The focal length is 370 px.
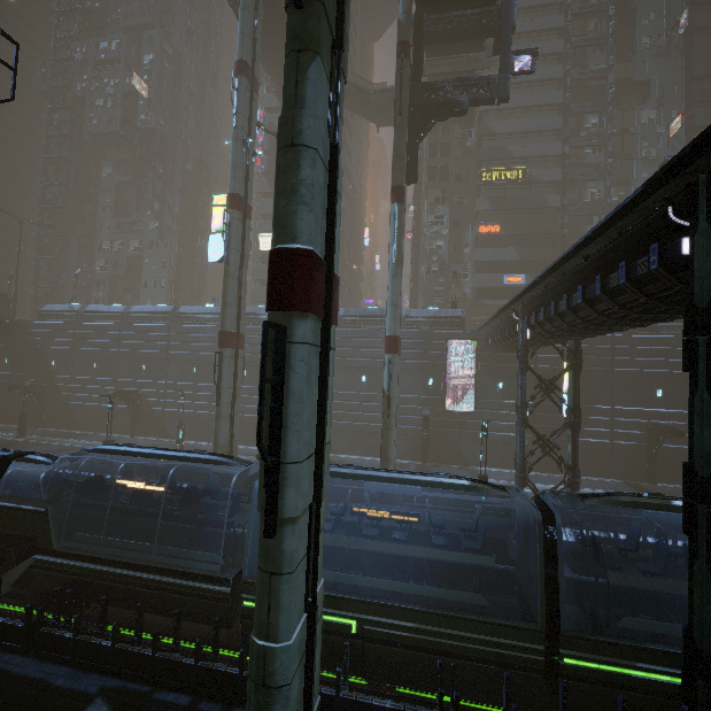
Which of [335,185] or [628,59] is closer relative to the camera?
[335,185]

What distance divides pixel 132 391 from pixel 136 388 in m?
1.39

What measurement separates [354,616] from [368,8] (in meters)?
75.6

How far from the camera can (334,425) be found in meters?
34.9

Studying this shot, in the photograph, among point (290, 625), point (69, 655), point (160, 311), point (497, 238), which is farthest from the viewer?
point (497, 238)

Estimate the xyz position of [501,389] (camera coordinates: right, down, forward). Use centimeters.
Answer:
(1286, 301, 3235)

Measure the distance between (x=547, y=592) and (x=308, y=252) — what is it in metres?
10.6

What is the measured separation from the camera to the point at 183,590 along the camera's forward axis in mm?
10865

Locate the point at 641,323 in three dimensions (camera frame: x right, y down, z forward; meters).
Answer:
(9.91, -1.12, 12.66)

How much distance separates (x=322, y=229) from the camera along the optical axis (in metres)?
6.87

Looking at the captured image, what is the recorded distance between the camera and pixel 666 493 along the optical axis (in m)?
27.1

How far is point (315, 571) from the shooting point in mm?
7017

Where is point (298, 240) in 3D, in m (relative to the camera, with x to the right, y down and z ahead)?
(-0.98, -1.96, 6.24)

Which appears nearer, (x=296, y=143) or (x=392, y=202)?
(x=296, y=143)

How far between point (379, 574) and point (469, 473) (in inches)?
804

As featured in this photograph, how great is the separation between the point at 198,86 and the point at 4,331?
49923 mm

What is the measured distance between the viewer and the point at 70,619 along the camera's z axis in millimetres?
9982

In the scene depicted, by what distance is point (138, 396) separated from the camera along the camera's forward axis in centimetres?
3873

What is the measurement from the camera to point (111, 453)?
503 inches

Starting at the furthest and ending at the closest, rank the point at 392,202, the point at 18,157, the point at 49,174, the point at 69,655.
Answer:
the point at 18,157
the point at 49,174
the point at 392,202
the point at 69,655

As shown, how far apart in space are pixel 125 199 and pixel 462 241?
53576 millimetres

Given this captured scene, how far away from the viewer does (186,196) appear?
6118 cm

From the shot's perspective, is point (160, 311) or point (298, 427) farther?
point (160, 311)
